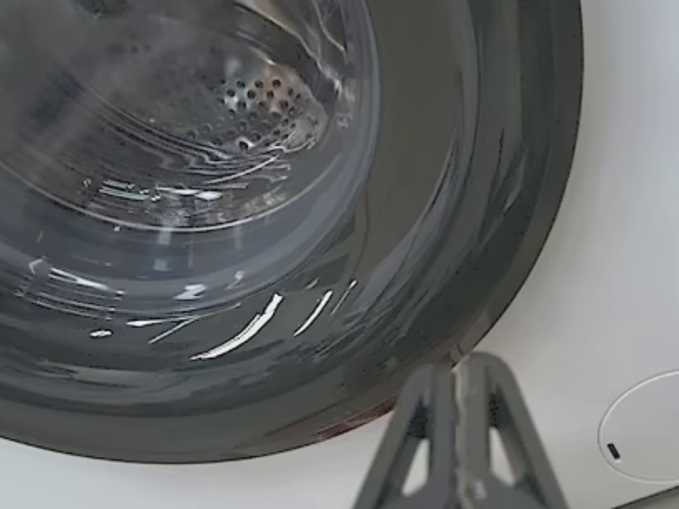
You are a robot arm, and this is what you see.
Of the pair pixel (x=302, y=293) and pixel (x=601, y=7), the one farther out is pixel (x=302, y=293).
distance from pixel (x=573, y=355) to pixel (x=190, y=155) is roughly 27 cm
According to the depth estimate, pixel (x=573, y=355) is 52 cm from the camera.
